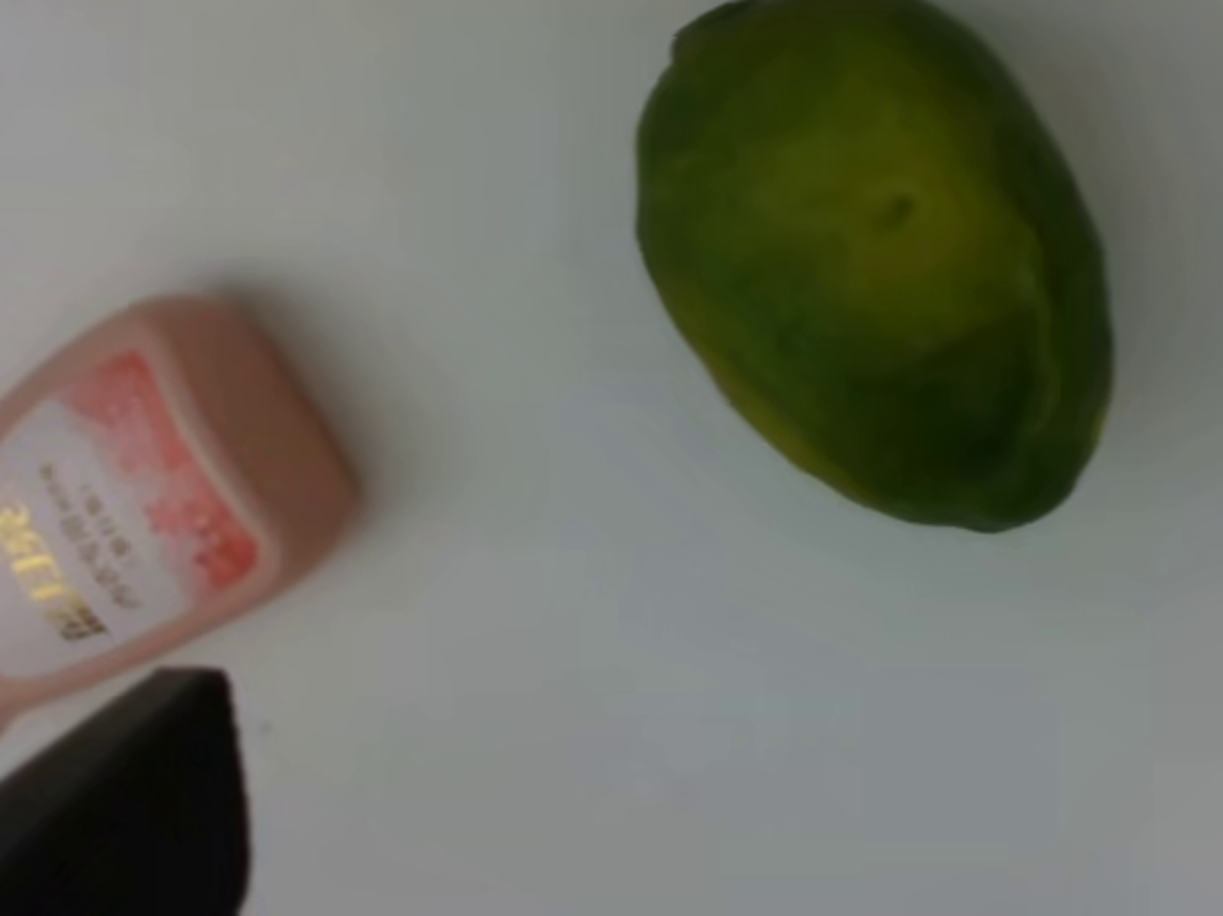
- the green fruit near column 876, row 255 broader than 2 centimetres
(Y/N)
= Y.
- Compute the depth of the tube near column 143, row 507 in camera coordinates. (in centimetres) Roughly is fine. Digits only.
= 23
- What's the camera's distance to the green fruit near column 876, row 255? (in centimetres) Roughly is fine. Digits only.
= 18
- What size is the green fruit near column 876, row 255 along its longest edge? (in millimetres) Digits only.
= 88
